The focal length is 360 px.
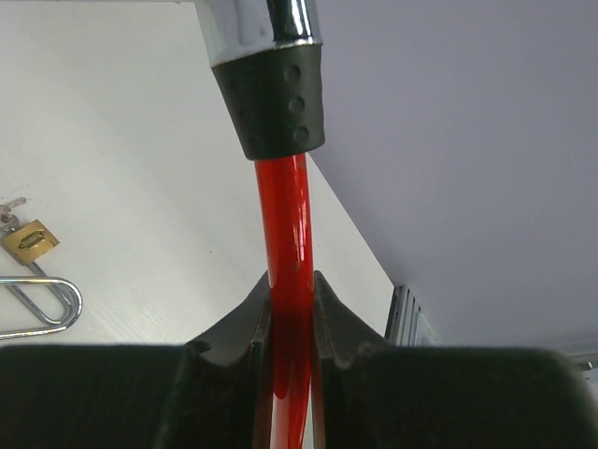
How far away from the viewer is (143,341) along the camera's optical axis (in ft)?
1.121

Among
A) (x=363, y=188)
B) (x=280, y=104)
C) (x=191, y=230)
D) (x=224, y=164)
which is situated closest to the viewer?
(x=280, y=104)

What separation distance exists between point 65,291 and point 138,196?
0.424ft

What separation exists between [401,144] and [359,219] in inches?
7.92

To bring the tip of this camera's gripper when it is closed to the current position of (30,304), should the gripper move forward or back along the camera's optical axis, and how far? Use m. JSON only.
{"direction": "forward", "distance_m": 0.131}

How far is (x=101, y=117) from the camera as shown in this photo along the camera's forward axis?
393 millimetres

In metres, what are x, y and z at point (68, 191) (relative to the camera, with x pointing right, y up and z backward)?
(-0.218, 0.036, -0.337)

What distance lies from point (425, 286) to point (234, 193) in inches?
22.79

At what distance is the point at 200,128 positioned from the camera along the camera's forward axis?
515 millimetres

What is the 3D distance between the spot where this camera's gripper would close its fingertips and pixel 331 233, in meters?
0.560

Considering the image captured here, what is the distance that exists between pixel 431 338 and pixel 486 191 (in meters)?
0.399

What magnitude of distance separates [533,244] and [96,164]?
799 millimetres

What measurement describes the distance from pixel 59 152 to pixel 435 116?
61.5cm

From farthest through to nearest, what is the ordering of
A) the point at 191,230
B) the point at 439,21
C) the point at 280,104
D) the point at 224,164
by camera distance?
the point at 439,21 → the point at 224,164 → the point at 191,230 → the point at 280,104

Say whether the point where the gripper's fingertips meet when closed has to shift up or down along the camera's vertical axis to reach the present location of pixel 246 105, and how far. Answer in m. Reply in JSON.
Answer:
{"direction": "up", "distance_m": 0.046}

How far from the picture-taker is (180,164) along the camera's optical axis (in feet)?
1.514

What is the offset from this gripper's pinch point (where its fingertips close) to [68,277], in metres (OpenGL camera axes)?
(-0.197, -0.023, -0.161)

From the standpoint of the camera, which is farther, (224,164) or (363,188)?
(363,188)

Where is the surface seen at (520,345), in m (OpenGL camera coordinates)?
(0.543, -0.287, -0.888)

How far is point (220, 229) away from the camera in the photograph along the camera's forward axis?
0.474m

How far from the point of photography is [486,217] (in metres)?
0.756

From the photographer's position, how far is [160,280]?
14.93 inches

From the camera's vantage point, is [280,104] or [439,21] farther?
[439,21]

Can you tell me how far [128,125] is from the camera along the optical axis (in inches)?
16.44

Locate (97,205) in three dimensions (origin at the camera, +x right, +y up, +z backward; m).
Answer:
(-0.201, 0.024, -0.355)

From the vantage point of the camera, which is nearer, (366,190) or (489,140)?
(489,140)

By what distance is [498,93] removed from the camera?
0.637 m
